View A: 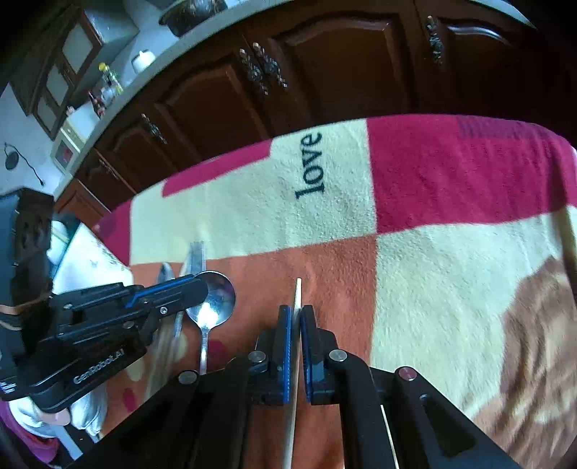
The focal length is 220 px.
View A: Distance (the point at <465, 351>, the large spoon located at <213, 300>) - 181 millimetres
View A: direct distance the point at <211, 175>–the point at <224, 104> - 448 millimetres
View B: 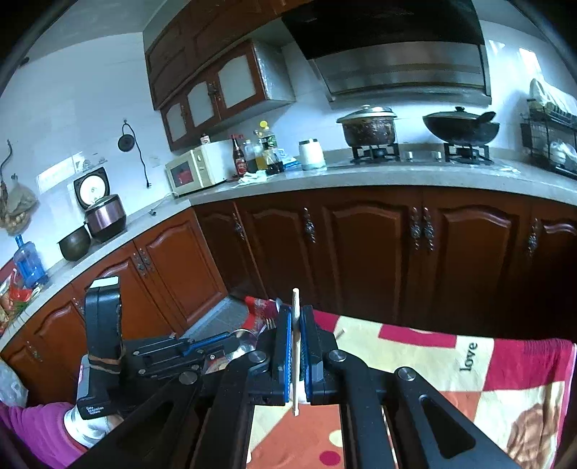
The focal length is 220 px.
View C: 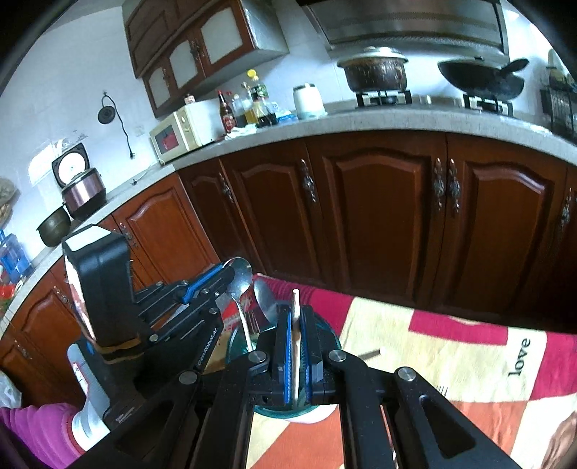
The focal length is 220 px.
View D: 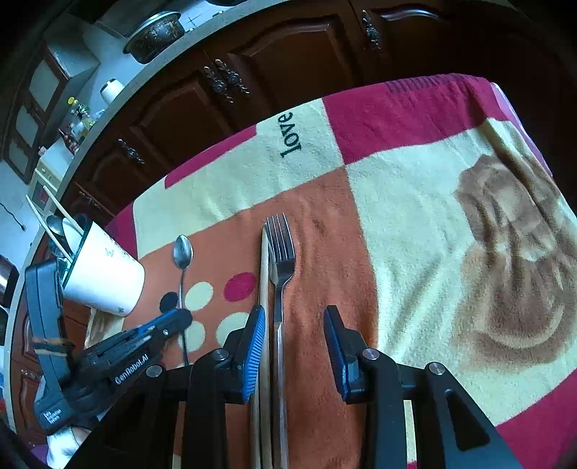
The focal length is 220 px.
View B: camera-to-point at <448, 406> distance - 45 millimetres
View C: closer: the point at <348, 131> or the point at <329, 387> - the point at <329, 387>
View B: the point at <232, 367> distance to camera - 72 millimetres
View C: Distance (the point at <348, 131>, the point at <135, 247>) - 1051 millimetres
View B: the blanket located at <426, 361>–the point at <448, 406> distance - 373 millimetres
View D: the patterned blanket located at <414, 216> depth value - 159 millimetres
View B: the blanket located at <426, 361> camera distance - 324 millimetres
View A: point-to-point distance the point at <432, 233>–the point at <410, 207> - 24 millimetres
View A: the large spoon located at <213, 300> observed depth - 166 millimetres
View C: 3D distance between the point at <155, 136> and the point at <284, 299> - 1528 millimetres
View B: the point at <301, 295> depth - 1117 millimetres
